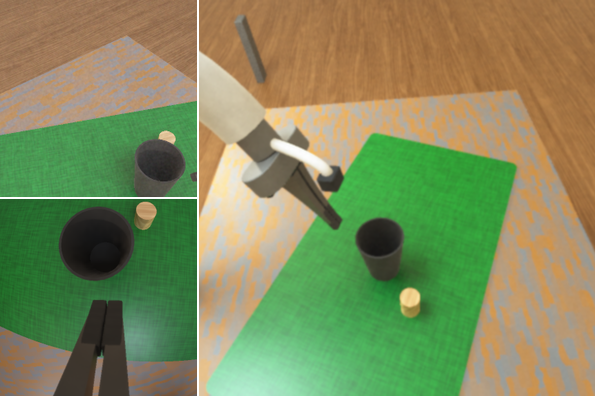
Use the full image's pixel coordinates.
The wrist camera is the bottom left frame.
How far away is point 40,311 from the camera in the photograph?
0.273m

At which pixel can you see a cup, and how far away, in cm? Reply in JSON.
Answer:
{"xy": [96, 243], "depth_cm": 23.3}

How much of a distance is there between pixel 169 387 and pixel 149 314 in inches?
7.22

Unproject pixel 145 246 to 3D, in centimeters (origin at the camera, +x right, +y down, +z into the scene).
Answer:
(8.0, -8.6, 23.0)

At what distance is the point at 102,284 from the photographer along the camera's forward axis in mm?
248

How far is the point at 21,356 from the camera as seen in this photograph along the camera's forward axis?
29.8cm

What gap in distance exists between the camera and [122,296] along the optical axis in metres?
0.245

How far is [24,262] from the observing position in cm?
26.9

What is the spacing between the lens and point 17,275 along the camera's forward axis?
275mm

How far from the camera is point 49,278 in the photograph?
26.3cm

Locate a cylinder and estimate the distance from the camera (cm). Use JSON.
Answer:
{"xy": [144, 215], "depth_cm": 18.4}

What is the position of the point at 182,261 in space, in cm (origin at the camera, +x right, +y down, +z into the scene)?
(14.8, -5.8, 22.2)

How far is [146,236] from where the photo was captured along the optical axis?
8.97 inches
